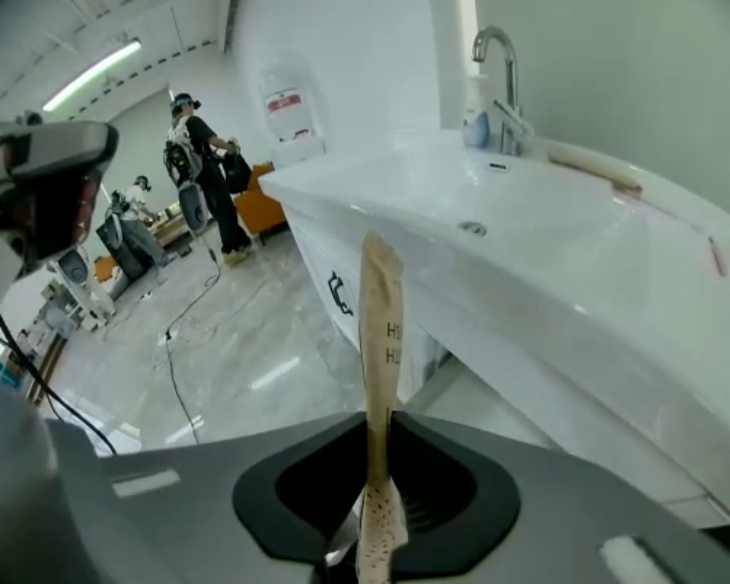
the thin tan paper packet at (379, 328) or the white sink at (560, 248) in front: the thin tan paper packet
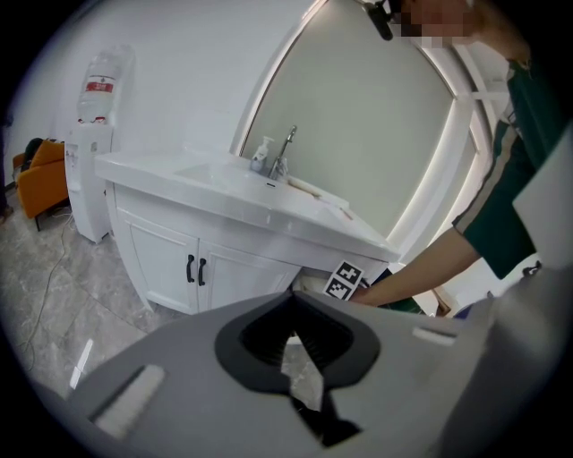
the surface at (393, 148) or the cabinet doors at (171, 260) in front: the cabinet doors at (171, 260)
